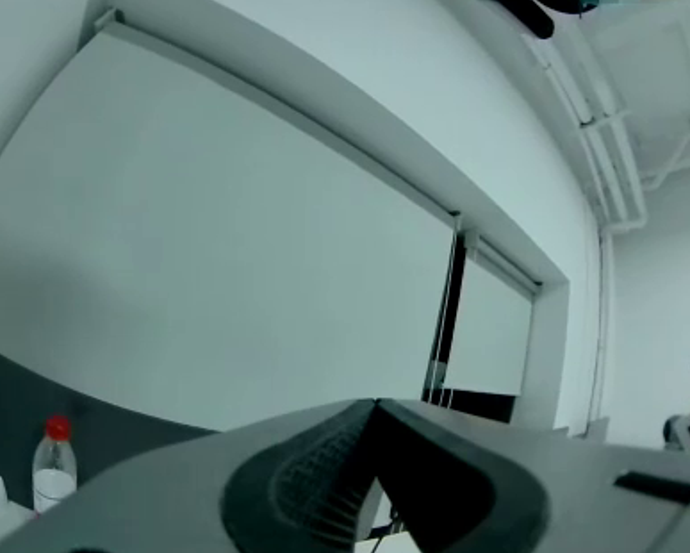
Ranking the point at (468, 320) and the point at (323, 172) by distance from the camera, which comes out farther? It's the point at (468, 320).
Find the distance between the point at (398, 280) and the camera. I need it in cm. 77.9 centimetres from the camera.
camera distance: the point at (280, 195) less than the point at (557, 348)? Yes
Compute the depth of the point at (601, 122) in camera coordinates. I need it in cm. Close to 108.9 centimetres.
